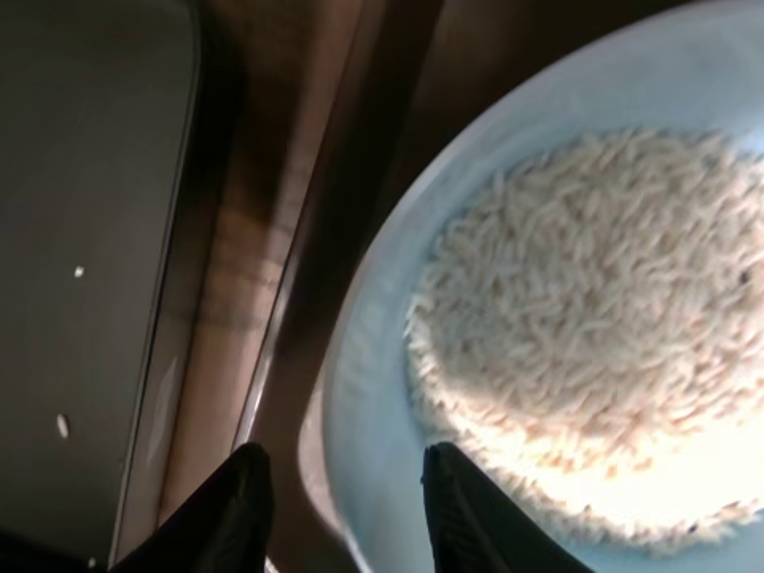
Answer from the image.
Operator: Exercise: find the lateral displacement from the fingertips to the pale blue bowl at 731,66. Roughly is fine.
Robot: Measured left/right from the fingertips, the pale blue bowl at 731,66 sits 0.07 m right.
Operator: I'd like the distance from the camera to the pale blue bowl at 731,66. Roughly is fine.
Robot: Judging by eye, the pale blue bowl at 731,66 is 0.09 m from the camera.
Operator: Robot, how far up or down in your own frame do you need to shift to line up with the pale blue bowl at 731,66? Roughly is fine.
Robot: On the wrist cam picture, the pale blue bowl at 731,66 is away from where the fingers aim, vertically, by 0.07 m up.
